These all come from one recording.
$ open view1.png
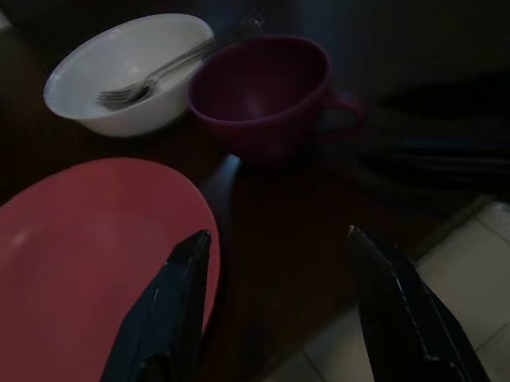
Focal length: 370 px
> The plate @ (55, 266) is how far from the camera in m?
0.257
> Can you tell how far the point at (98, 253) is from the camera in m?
0.257
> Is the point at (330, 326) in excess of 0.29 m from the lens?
No.
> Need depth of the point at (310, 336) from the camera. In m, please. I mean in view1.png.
0.198
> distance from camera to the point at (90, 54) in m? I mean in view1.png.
0.379
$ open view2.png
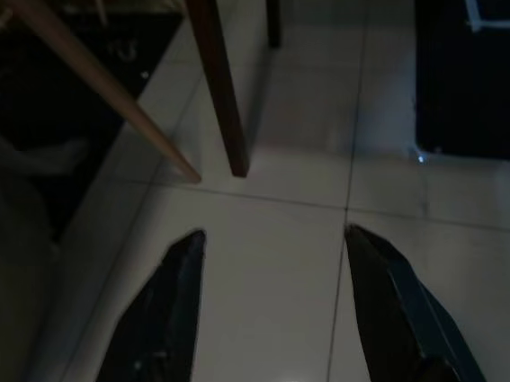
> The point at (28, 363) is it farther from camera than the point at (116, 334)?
Yes.
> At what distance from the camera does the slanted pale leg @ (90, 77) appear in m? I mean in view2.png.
0.654
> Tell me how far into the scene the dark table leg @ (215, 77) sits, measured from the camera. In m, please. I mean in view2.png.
0.738
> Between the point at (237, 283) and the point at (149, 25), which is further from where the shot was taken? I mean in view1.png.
point at (149, 25)
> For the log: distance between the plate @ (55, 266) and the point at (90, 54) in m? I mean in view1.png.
0.234
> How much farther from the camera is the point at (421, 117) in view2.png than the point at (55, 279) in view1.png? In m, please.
0.822
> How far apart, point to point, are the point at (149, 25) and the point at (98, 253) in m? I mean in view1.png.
0.247
